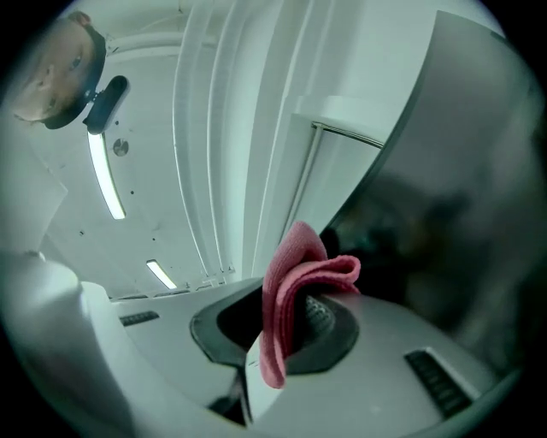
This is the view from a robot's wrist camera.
What is the true 3D distance from the spot at pixel (308, 108) to the spot at pixel (262, 213)? Reply in plain English. -> Close to 73.7 centimetres.
What is the true 3D distance from the spot at pixel (318, 103) to the spot at pixel (244, 210)? Reply in plain English. -> Close to 86.4 centimetres.
What is the true 3D distance from the spot at pixel (206, 267) to the spot at pixel (314, 109)? Reply in plain English. -> Close to 160.7 centimetres.
Depth to the spot at pixel (262, 213), please. Reply in plain English. -> Approximately 99.5 centimetres.
Am I right that the spot at pixel (318, 103) is closer to the camera than the spot at pixel (163, 247), or not? Reply YES or NO. -> YES
